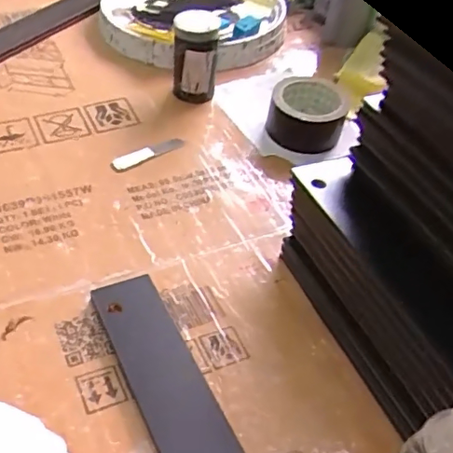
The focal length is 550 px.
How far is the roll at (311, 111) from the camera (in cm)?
67.5
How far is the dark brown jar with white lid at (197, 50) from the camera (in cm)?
69.1
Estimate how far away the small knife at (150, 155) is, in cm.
66.8
